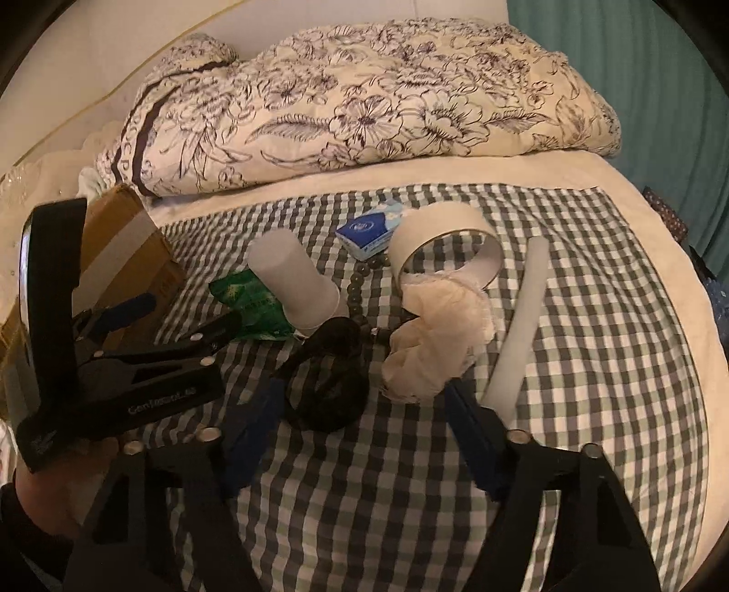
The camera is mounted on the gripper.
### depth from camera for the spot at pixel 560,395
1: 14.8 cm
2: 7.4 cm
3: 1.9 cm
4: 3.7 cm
1

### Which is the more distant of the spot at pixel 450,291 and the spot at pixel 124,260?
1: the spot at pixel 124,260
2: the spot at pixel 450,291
1

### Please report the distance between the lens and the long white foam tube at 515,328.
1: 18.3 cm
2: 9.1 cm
1

